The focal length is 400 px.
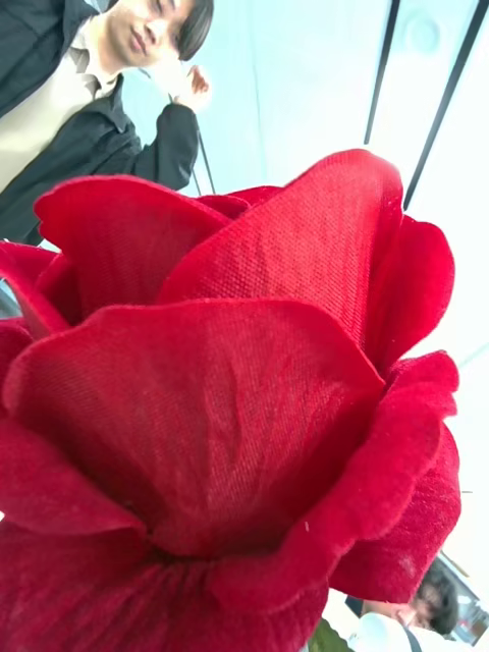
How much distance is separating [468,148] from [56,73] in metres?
1.64

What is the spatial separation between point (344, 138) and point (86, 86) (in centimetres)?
166.9

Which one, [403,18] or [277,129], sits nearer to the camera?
[403,18]

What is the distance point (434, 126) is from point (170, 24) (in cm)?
139.0

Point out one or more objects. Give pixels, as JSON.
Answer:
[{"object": "red rose", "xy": [223, 406]}]

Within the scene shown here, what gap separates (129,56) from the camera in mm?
770

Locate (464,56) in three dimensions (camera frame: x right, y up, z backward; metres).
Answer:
(0.802, 0.978, -1.429)

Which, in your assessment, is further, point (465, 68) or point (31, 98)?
point (465, 68)

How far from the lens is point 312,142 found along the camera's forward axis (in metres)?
2.31

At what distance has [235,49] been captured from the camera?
2154 millimetres

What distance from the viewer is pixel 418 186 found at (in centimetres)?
200.7

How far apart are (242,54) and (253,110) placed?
339mm

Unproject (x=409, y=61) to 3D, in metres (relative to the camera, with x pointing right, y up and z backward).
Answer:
(0.664, 1.056, -1.573)

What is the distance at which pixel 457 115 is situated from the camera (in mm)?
1603

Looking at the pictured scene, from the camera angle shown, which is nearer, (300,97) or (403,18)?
(403,18)

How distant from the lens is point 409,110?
1.73 meters

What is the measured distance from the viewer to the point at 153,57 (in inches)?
29.97

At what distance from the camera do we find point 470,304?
7.954 ft
